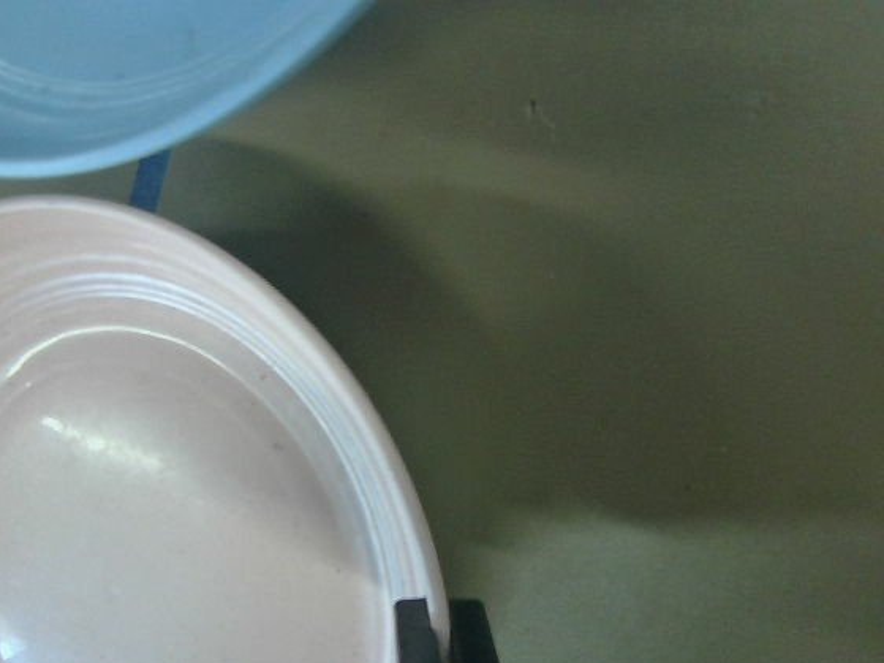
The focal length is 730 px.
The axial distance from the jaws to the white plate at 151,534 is 0.039 m.
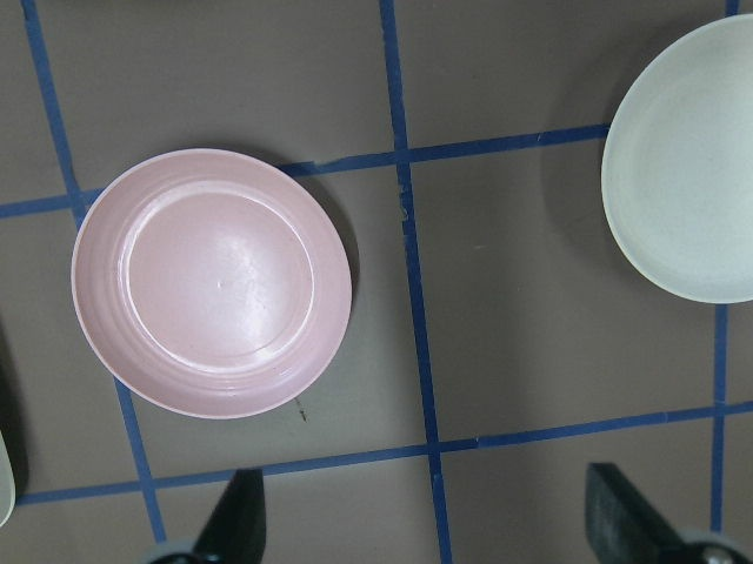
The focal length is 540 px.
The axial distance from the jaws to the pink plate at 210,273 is 0.264 m.
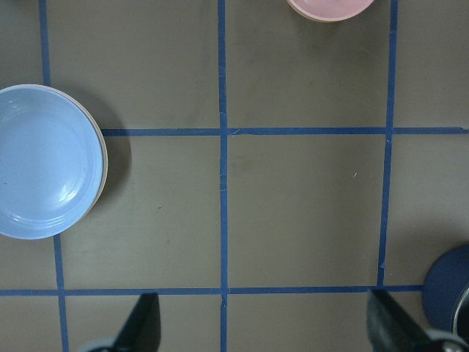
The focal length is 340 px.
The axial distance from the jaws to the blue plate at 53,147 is 0.328 m.
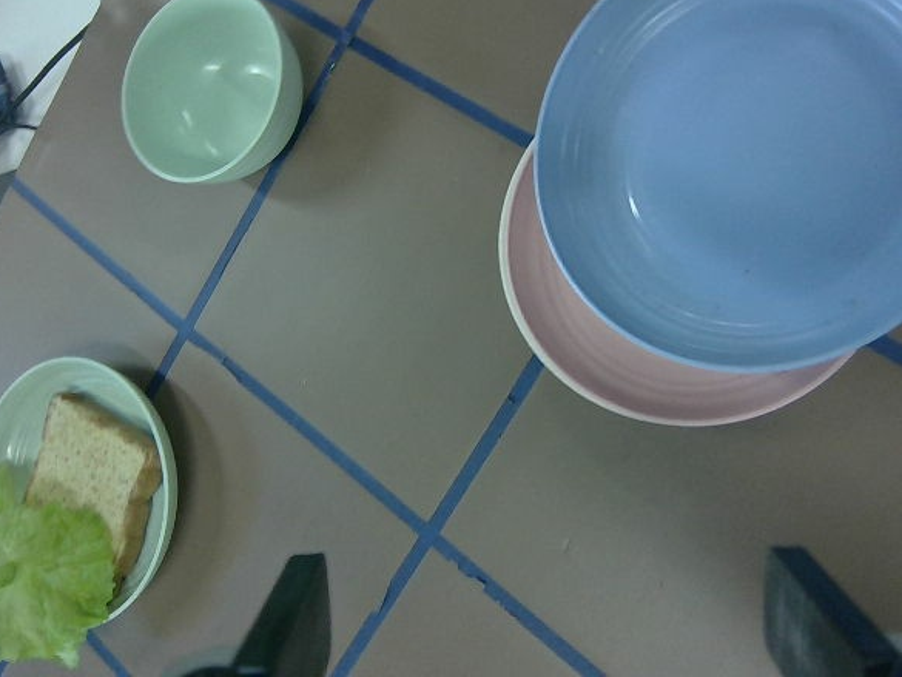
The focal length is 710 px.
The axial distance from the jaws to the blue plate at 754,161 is 0.196 m.
